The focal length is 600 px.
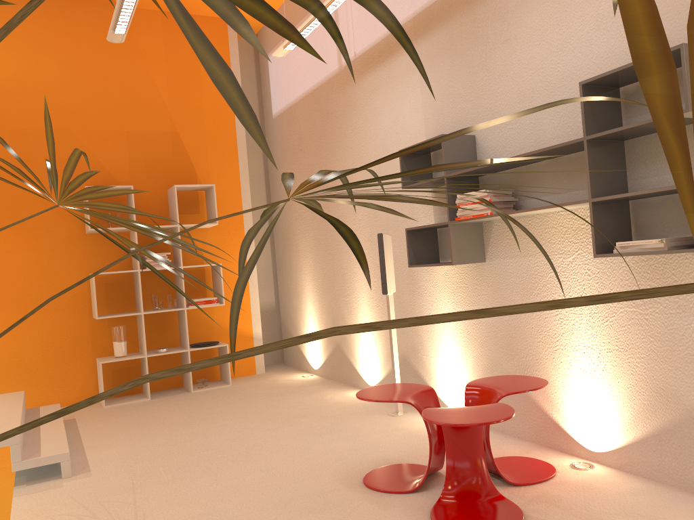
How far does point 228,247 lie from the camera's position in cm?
638

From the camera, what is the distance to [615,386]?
293cm

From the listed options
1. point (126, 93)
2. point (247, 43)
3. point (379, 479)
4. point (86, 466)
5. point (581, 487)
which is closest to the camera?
point (581, 487)

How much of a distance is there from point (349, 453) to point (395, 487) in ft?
2.12

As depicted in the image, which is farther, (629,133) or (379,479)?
(379,479)

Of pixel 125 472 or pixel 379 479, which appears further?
pixel 125 472

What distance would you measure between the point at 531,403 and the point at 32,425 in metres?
3.38

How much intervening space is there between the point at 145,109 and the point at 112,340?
2.31m

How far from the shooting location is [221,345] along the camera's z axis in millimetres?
5892

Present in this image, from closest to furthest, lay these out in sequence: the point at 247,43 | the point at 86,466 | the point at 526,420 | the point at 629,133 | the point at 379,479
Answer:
the point at 629,133 → the point at 379,479 → the point at 526,420 → the point at 86,466 → the point at 247,43

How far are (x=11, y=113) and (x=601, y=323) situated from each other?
5.28m

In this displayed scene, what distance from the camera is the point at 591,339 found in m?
3.04

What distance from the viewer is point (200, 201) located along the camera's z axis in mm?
6262

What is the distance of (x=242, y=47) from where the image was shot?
23.2 ft

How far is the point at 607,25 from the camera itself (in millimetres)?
2825

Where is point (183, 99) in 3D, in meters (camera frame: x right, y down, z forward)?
(-1.69, -1.67, 6.22)

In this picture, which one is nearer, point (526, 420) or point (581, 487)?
point (581, 487)

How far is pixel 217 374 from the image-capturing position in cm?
627

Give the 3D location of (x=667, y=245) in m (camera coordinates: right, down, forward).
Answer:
(1.27, -0.06, 2.38)

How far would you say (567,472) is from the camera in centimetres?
298

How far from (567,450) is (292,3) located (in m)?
4.86

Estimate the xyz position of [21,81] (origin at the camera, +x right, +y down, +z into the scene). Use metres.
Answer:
(-3.00, -1.65, 5.54)

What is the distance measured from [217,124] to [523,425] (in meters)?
4.44
